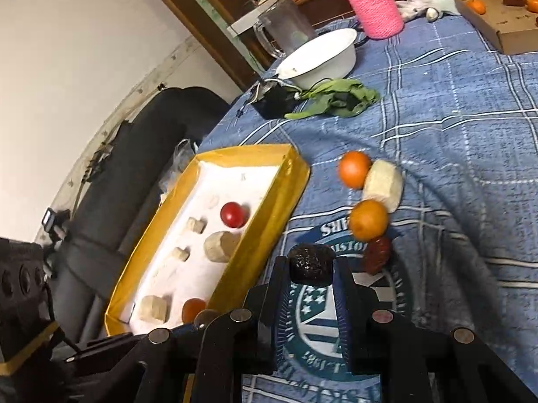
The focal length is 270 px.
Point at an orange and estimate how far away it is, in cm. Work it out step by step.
Location: (369, 216)
Edge pixels: (349, 229), (386, 210)
Span in the image = sqrt((386 - 349)**2 + (229 - 210)**2) = 42 px
Physical span ~ 3.2 cm
Depth = focal length * physical span / span in the image = 270 * 3.2 / 42 = 20.6 cm
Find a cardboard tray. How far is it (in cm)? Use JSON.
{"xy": [505, 36], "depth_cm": 21.5}
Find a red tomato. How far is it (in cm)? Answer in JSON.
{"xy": [233, 213], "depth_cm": 29.8}
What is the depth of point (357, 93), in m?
0.313
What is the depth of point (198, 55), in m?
1.366
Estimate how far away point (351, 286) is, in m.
0.097
